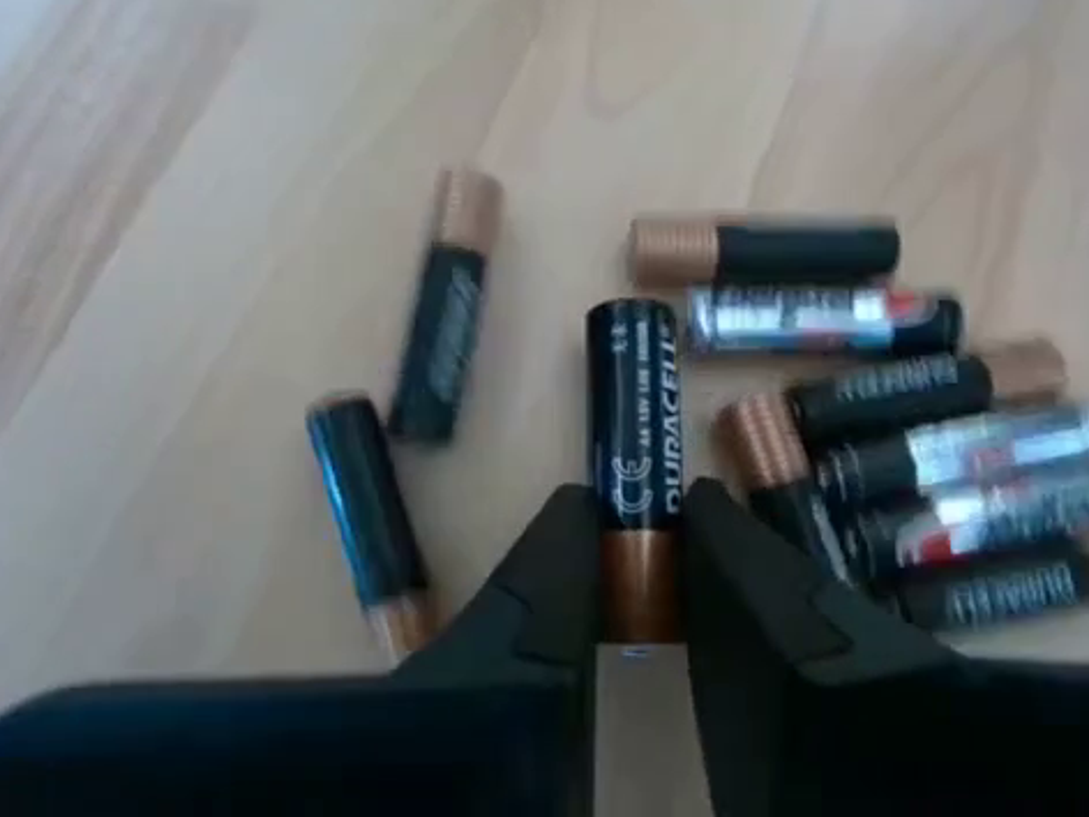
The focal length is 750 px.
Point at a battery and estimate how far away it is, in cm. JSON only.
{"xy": [744, 319], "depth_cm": 11.3}
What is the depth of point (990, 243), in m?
0.13
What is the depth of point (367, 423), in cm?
11.0
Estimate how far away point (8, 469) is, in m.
0.12
